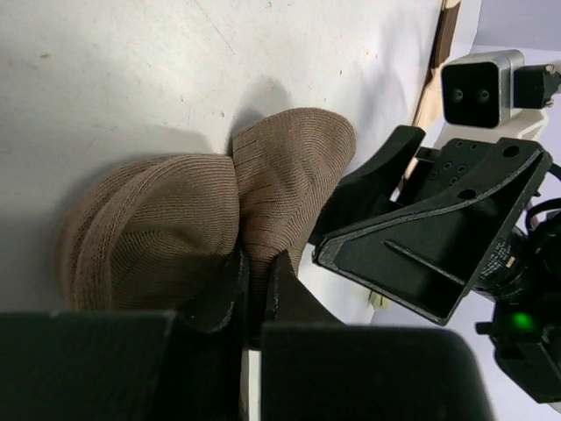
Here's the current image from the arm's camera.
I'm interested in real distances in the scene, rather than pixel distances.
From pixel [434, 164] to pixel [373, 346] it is 20.9 cm.
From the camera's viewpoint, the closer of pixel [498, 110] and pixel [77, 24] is pixel [77, 24].
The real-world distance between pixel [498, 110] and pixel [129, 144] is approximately 21.1 cm.
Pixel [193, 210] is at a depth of 11.4 cm.
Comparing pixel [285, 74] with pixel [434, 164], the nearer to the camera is pixel [285, 74].
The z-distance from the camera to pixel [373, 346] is 3.2 cm.
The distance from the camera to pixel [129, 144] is 10.3 cm.
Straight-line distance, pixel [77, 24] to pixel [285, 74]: 9.9 cm.
